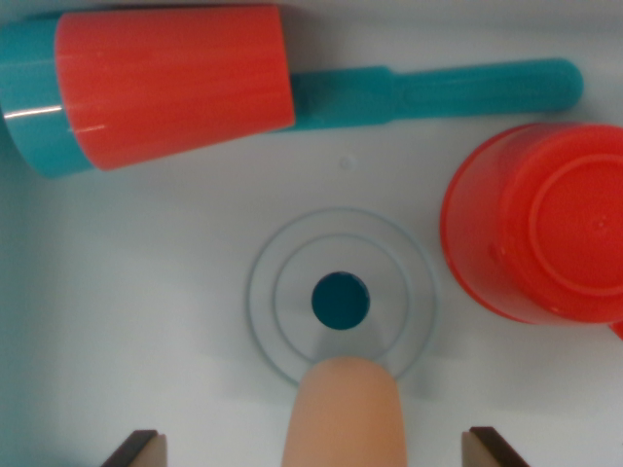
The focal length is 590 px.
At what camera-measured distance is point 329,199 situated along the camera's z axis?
182 millimetres

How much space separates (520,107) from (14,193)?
0.147 meters

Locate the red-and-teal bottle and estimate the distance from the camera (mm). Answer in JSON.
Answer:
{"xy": [165, 87], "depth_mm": 147}

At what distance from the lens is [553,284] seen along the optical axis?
0.447 feet

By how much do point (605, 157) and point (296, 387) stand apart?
0.109 meters

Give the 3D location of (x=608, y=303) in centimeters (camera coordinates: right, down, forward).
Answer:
(6.7, 1.4, 13.7)

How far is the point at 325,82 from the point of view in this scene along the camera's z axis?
17.7cm

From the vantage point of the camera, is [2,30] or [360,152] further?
[360,152]

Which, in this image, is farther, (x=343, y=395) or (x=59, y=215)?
(x=59, y=215)

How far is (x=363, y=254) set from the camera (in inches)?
7.22

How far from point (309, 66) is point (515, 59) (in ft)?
0.197

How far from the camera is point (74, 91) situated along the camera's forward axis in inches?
5.60

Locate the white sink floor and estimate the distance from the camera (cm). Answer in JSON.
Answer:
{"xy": [145, 310], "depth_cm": 18.5}

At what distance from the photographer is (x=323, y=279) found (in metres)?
0.185

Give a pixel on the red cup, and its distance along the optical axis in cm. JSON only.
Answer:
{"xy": [545, 224], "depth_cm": 13.6}

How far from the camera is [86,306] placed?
18.5cm

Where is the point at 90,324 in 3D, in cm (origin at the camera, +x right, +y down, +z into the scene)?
(-7.0, 2.6, 18.5)

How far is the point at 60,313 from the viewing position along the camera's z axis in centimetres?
18.3

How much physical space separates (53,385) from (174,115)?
0.311ft
